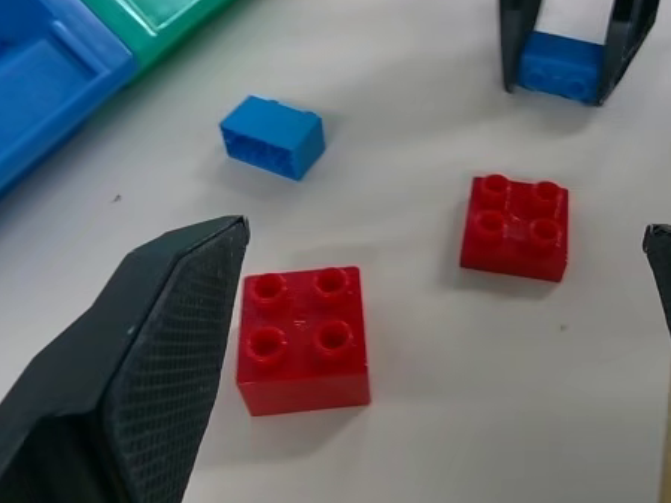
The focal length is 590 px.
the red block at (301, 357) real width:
3.1 cm
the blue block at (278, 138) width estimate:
2.4 cm
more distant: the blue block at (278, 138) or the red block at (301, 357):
the blue block
